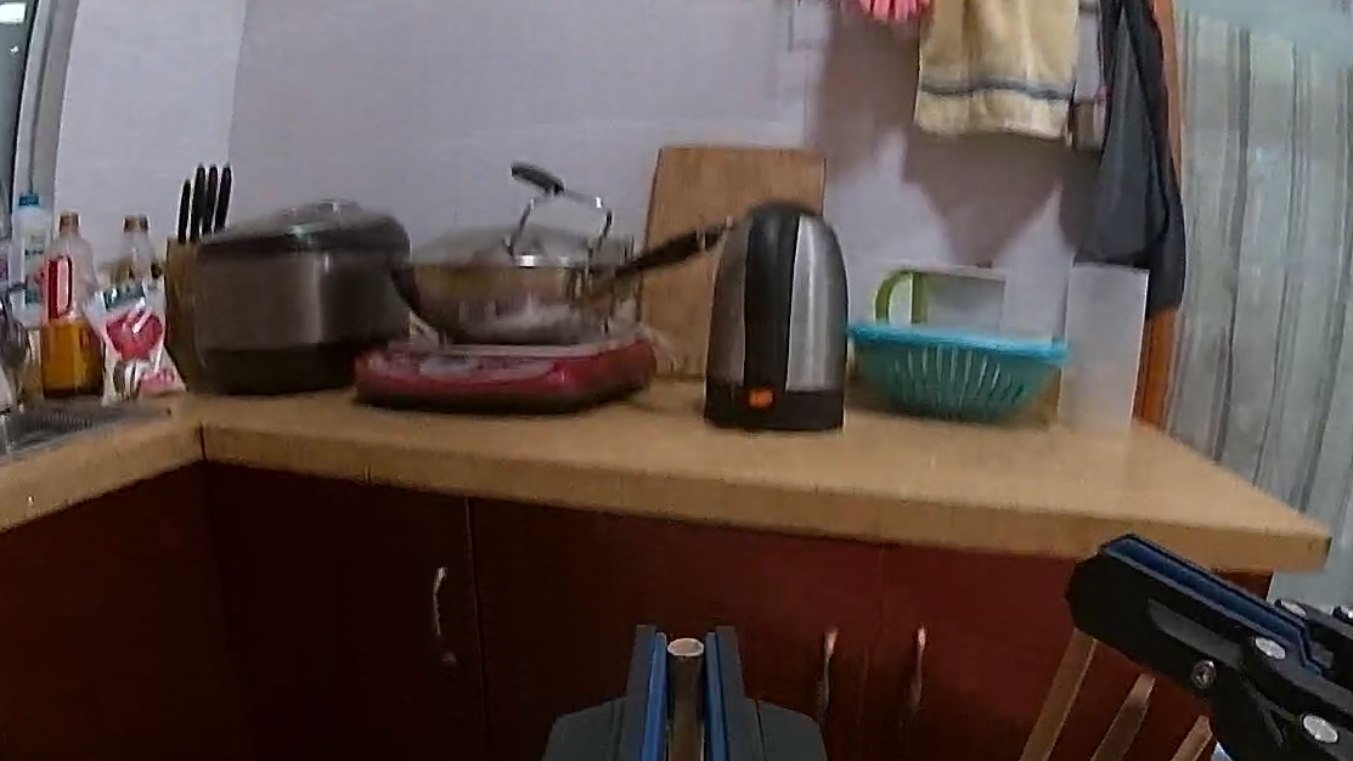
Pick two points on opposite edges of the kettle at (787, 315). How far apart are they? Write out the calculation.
Actual span ≈ 13.6 cm
Endpoints: (711, 313), (846, 318)
Span in the image = √((846 − 711)² + (318 − 313)²) = 135 px
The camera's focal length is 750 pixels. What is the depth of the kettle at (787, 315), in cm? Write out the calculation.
Depth = focal length × actual span ÷ span in the image = 750 × 13.6 ÷ 135 = 75.6 cm
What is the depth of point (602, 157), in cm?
111.1
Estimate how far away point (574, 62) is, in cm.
108.5
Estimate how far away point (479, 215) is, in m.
1.172
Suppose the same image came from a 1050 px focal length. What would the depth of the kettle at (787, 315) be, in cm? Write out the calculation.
Depth = focal length × actual span ÷ span in the image = 1050 × 13.6 ÷ 135 = 105.8 cm
